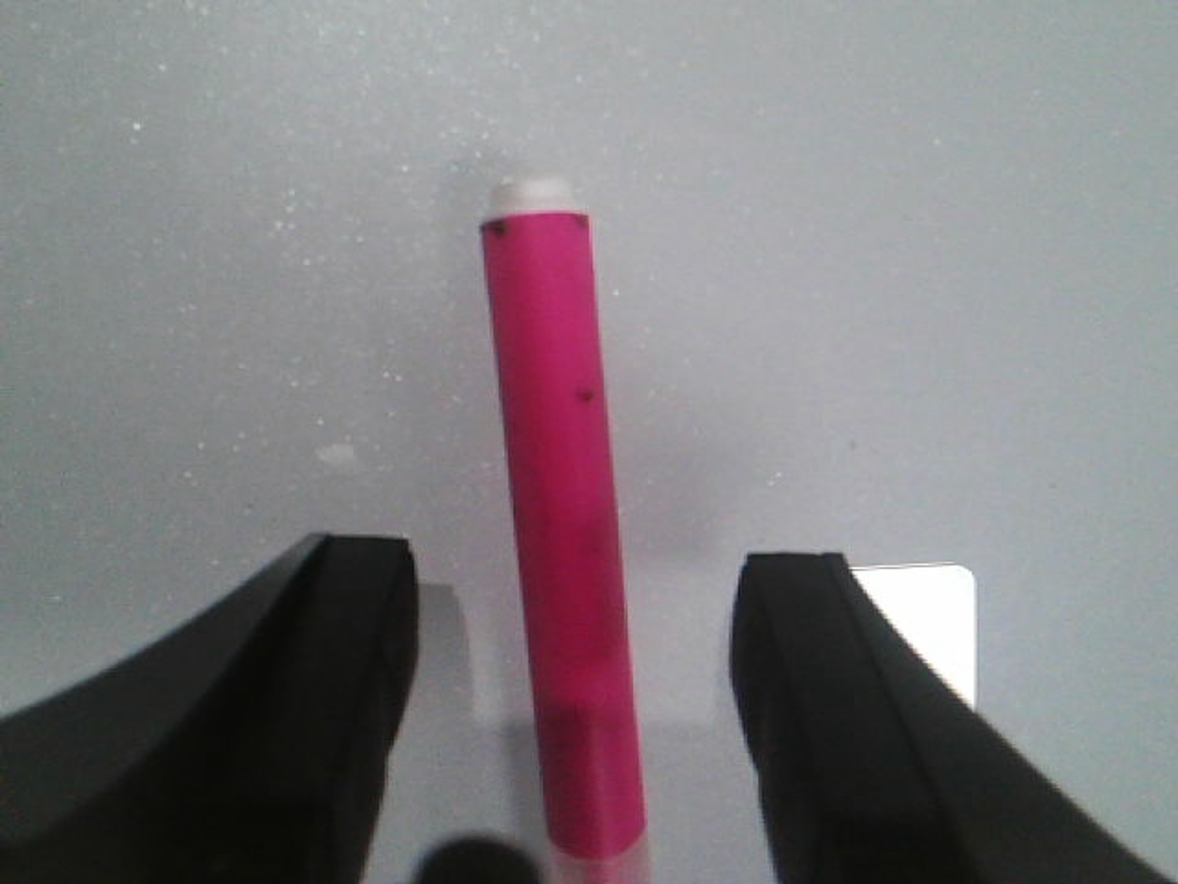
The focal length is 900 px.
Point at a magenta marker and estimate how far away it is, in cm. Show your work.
Pixel: (538, 249)
Edges: (515, 539), (618, 527)
Apparent size = sqrt((618 - 515)^2 + (539 - 527)^2) = 104 px
True size: about 1.5 cm
Distance = focal length * true size / apparent size = 900 * 1.5 / 104 = 13.0 cm
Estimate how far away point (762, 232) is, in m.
0.141
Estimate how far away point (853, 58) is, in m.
0.140
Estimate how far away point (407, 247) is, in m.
0.137
